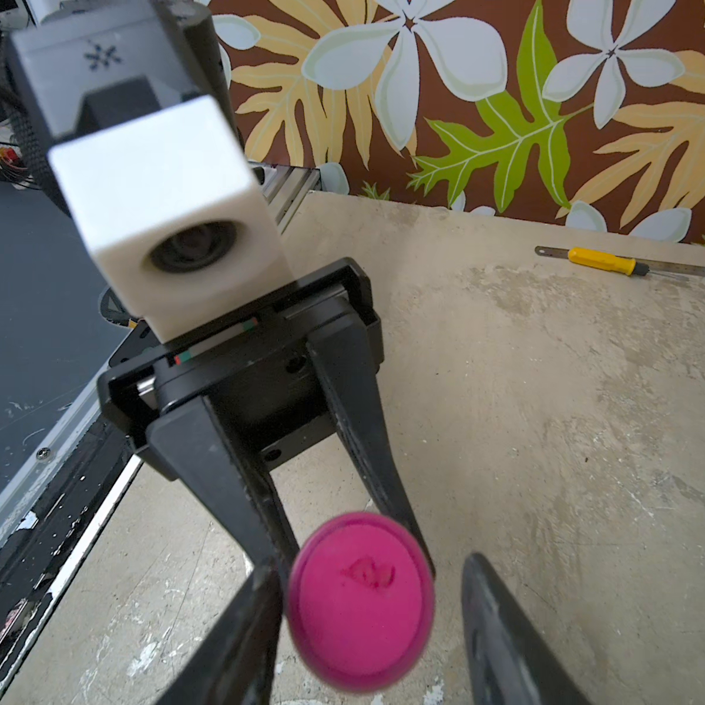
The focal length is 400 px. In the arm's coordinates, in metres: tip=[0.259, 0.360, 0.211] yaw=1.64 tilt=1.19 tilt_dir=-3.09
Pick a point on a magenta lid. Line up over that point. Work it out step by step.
Magenta lid: pixel (362, 600)
Where the gripper would land: (371, 577)
Error right in the picture ≈ -0.002 m
Error up in the picture ≈ -0.006 m
Picture right, in the arm's axes = (cos(yaw), sin(yaw)) = (cos(1.64), sin(1.64)) = (-0.069, 0.998)
Picture up, in the arm's axes = (-sin(yaw), cos(yaw)) = (-0.998, -0.069)
Move = error right × picture right + error up × picture up = -0.002 × (-0.069, 0.998) + (-0.006) × (-0.998, -0.069) = (0.006, -0.002) m
New position = tip + move = (0.259, 0.360) + (0.006, -0.002) = (0.265, 0.358) m
Distance to move = √(0.006² + (-0.002)²) = 0.006 m
Lined up to begin with (within 0.02 m)? 0.006 < 0.02, so yes
